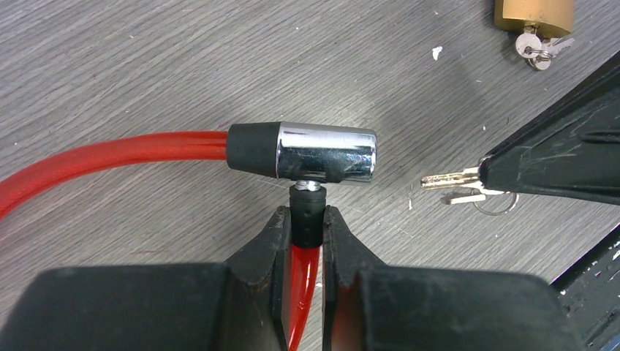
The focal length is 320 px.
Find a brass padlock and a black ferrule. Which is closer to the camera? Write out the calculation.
Brass padlock: at (520, 17), depth ≈ 21.0 cm
Black ferrule: at (308, 201), depth ≈ 12.8 cm
Comparison: 12.8 < 21.0
Answer: black ferrule
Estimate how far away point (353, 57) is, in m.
0.204
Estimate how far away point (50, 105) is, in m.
0.170
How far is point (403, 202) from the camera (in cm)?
21.0
